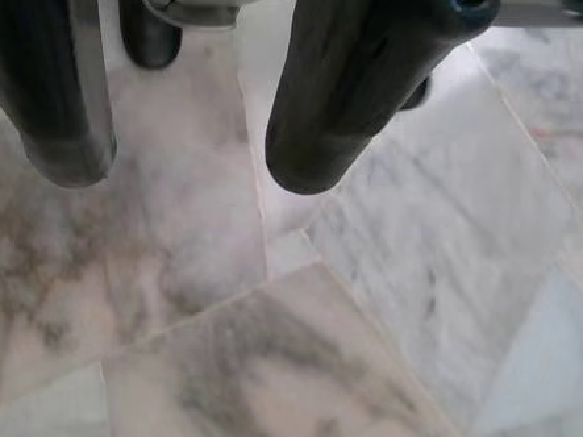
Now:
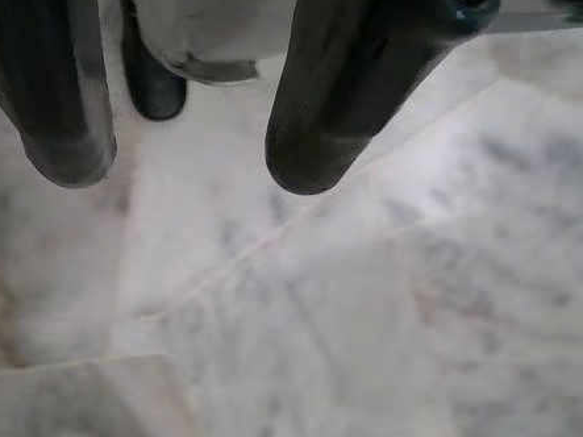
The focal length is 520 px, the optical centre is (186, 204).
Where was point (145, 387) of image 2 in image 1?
[311, 296]
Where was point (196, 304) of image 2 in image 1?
[335, 205]
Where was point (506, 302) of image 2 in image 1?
out of view
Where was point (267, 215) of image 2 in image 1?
hidden
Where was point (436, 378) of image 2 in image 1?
[572, 205]
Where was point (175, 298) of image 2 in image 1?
[315, 205]
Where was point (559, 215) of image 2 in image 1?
out of view
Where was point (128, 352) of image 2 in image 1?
[287, 268]
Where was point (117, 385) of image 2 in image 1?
[286, 301]
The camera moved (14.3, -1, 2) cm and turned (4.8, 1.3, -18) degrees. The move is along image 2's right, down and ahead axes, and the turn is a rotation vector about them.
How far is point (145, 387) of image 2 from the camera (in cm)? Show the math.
In image 1: (311, 296)
Lens distortion: small
Corrected for the turn = (311, 296) rotated by (-4.8, -1.3, 18) degrees = (259, 374)
Shift in x = 259 − 145 = 114 px
Pixels from centre = 259 − 186 = 73 px
Depth = (focal length × move right − pixels from centre × move ahead) ÷ shift = (520 × 14.3 − 73 × 2) ÷ 114 = (7436 − 146) ÷ 114 = 7290 ÷ 114 = 63.9 cm
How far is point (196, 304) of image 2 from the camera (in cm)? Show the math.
In image 1: (335, 205)
Lens distortion: small
Corrected for the turn = (335, 205) rotated by (-4.8, -1.3, 18) degrees = (309, 292)
Shift in x = 309 − 196 = 113 px
Pixels from centre = 309 − 186 = 123 px
Depth = (focal length × move right − pixels from centre × move ahead) ÷ shift = (520 × 14.3 − 123 × 2) ÷ 113 = (7436 − 246) ÷ 113 = 7190 ÷ 113 = 63.6 cm
